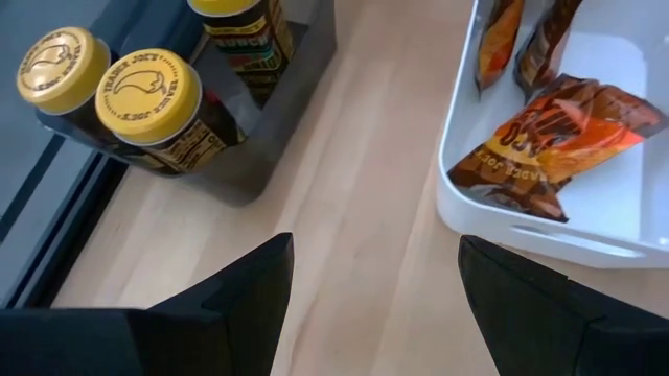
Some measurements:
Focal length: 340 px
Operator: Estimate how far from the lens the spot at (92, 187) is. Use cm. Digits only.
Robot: 26.3
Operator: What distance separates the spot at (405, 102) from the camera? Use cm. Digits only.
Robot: 26.6
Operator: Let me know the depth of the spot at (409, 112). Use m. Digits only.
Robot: 0.262
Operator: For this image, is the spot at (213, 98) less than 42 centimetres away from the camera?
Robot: yep
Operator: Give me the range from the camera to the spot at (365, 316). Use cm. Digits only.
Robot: 21.8
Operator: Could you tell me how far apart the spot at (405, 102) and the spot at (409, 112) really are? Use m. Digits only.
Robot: 0.009
